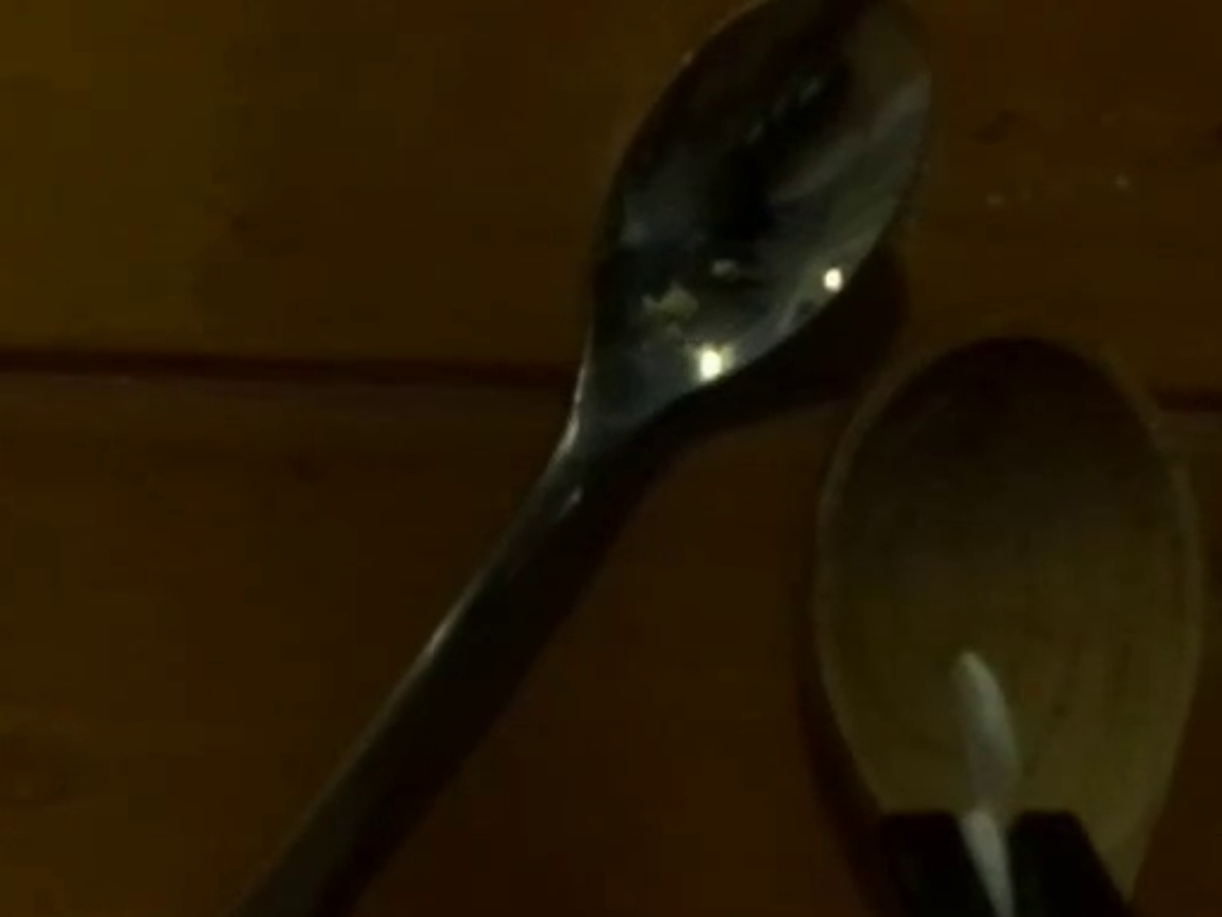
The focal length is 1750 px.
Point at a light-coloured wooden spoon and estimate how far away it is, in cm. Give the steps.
Location: (1006, 553)
Edge pixels: (818, 547), (1200, 642)
Span in the image = sqrt((1200 - 818)**2 + (642 - 547)**2) = 394 px
Real span ~ 5.4 cm
Depth = focal length * real span / span in the image = 1750 * 5.4 / 394 = 24.0 cm
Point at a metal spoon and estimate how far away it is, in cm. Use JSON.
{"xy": [763, 184], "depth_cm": 21.3}
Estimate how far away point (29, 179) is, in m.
0.205
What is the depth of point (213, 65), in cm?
20.9
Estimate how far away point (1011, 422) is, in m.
0.227
